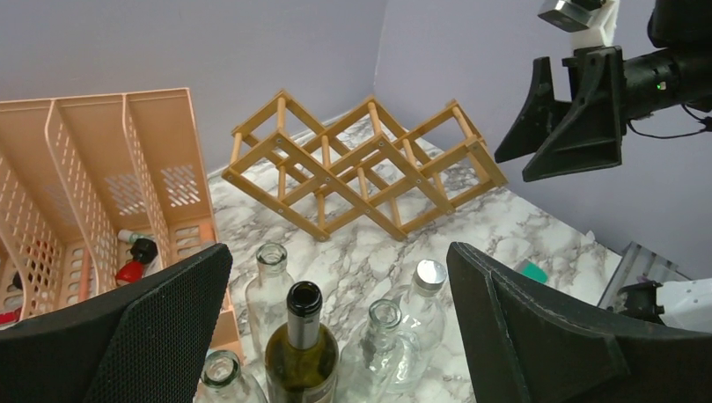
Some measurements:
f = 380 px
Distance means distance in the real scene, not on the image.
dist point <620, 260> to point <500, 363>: 853 mm
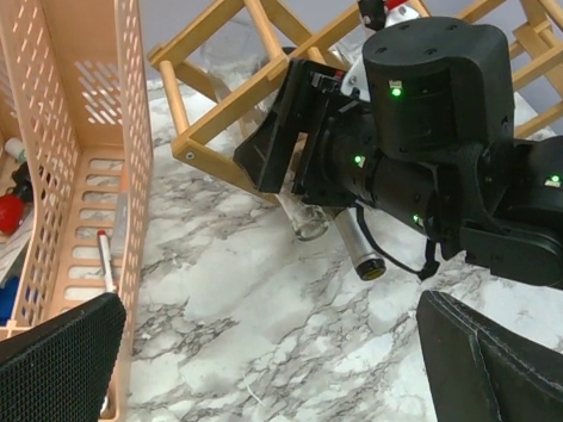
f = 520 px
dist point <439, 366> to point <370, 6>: 295 mm
